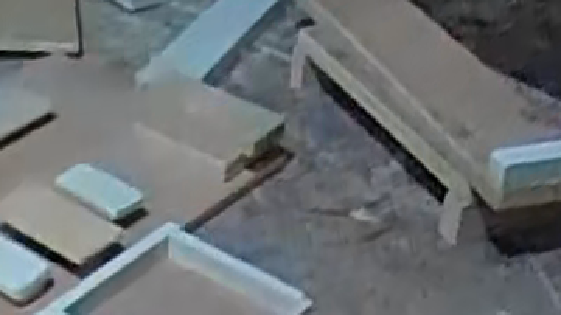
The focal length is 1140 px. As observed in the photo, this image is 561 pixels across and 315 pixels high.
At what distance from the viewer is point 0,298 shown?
0.696 meters

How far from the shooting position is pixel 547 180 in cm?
76.7

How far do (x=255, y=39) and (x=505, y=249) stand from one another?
0.339 meters

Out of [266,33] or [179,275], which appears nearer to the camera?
[179,275]

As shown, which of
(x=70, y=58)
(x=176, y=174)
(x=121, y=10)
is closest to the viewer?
(x=176, y=174)

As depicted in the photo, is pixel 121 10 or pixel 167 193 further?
pixel 121 10

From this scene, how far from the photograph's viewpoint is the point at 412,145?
0.926 metres

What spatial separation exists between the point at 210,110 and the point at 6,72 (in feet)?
0.680

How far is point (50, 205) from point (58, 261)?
54 mm

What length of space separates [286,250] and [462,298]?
4.74 inches

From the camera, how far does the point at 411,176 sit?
892 mm

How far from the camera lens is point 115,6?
1.106m

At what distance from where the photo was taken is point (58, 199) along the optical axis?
2.545 ft

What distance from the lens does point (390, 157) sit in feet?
2.986

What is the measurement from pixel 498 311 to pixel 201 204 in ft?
0.710

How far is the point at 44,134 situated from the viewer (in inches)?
34.28

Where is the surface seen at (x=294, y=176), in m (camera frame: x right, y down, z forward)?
(0.010, 0.014, 0.880)

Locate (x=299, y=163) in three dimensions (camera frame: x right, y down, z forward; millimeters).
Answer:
(14, 5, 892)

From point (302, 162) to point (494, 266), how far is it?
169mm

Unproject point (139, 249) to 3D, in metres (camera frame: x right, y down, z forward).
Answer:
(-0.093, 0.061, 0.749)

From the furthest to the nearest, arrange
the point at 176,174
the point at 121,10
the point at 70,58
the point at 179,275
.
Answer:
the point at 121,10 > the point at 70,58 > the point at 176,174 > the point at 179,275

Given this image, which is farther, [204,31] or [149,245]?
[204,31]

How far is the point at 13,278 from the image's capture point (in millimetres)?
710
